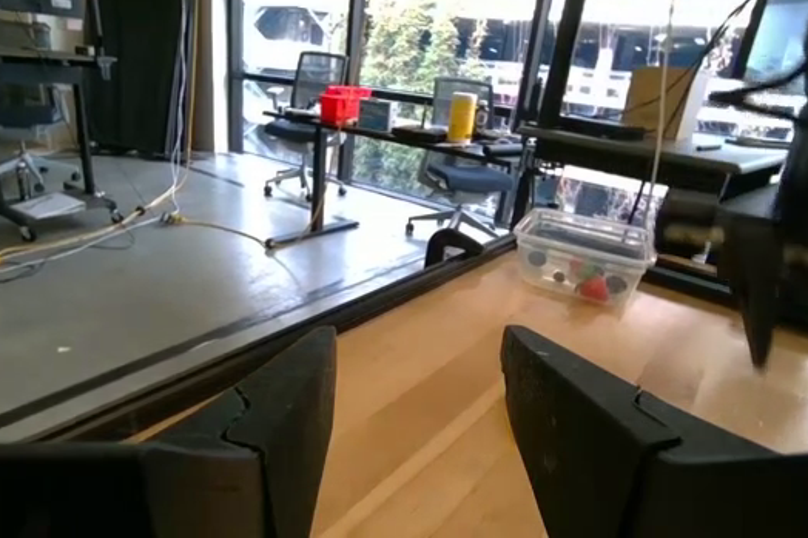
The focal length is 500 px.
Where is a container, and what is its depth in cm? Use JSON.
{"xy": [585, 255], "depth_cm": 59.1}
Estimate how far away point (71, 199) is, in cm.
305.3
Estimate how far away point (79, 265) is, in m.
2.52
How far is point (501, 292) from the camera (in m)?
0.62
